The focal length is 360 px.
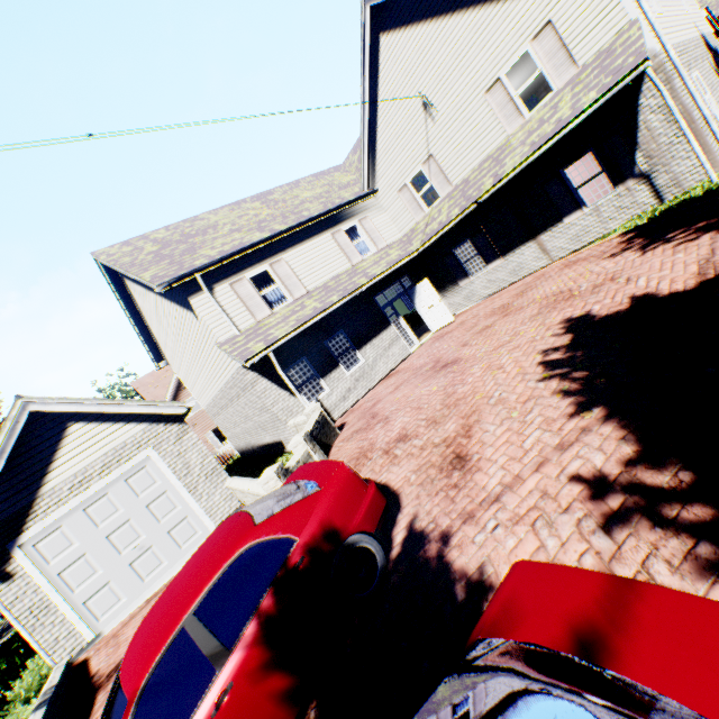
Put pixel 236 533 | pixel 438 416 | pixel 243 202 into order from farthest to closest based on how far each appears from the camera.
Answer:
pixel 243 202 → pixel 438 416 → pixel 236 533

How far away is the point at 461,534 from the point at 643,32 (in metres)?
12.7

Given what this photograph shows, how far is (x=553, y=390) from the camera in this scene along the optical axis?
15.6ft

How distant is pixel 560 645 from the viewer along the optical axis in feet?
4.66

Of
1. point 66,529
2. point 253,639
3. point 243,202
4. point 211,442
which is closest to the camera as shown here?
point 253,639

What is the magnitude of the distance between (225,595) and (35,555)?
8581mm

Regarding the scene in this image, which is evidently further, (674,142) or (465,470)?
(674,142)

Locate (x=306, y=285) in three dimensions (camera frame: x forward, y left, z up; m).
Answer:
(13.98, 2.07, 2.86)

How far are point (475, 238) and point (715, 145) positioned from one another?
7.05 meters

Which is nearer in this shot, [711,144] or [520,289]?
[711,144]

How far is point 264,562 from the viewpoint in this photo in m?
3.62

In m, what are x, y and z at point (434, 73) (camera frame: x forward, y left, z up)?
(12.51, -2.60, 9.95)

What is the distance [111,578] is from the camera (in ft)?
29.9

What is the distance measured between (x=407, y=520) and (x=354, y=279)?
36.1ft

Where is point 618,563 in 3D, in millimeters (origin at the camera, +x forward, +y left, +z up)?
(2611, -1881, -1481)

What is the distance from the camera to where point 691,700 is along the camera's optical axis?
3.52 feet

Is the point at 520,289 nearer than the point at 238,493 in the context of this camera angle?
No

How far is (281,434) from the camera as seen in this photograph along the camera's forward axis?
13.0m

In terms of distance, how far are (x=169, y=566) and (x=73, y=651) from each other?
7.74ft

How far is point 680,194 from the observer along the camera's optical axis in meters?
9.94

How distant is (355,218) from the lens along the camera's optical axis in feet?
52.9

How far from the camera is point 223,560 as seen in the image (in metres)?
3.58

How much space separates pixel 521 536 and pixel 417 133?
49.1 feet
